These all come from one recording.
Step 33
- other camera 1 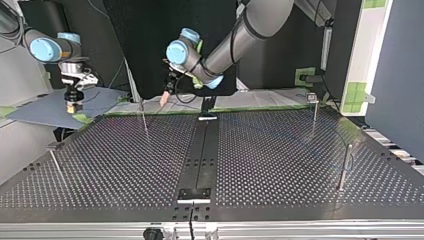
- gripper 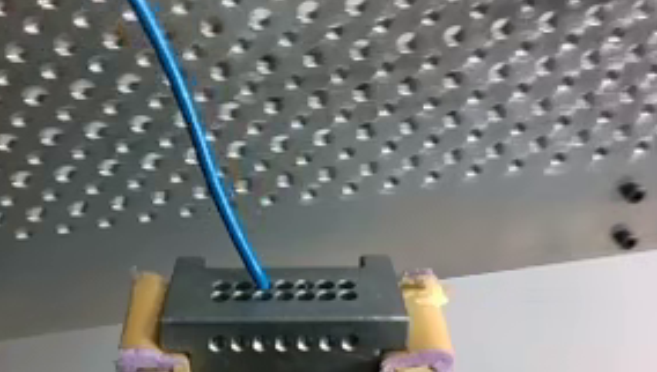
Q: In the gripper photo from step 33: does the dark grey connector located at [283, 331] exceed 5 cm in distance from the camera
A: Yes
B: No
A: A: Yes
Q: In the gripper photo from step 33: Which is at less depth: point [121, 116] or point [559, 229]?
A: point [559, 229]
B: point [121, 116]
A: B: point [121, 116]
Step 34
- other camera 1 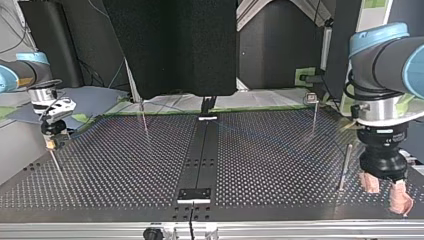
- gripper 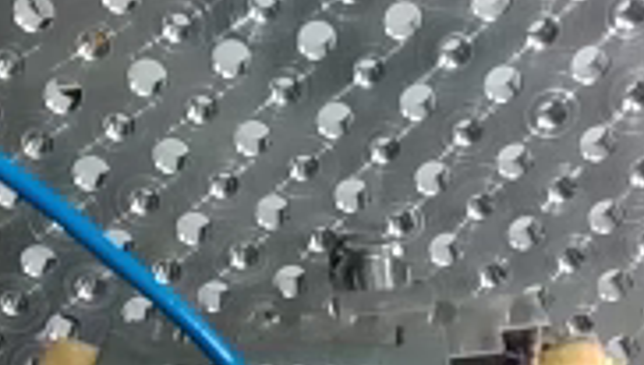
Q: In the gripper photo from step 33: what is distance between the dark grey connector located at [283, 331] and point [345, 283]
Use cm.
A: 1.5 cm.
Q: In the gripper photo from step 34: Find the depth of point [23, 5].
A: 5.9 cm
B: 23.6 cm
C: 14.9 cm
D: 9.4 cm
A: B: 23.6 cm
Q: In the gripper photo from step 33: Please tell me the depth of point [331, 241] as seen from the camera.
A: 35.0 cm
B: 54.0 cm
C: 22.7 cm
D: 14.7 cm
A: A: 35.0 cm
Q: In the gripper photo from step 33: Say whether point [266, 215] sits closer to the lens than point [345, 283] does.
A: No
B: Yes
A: A: No
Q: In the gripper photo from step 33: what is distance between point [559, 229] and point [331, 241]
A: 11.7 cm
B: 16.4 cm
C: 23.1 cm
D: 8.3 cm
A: A: 11.7 cm
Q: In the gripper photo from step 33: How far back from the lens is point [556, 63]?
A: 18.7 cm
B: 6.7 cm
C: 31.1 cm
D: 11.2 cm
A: C: 31.1 cm
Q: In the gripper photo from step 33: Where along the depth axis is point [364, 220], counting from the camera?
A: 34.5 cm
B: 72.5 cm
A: A: 34.5 cm
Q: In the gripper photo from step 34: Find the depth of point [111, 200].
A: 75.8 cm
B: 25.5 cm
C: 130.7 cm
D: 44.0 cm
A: B: 25.5 cm
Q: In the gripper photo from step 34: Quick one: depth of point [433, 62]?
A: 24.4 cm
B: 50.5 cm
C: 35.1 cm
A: A: 24.4 cm
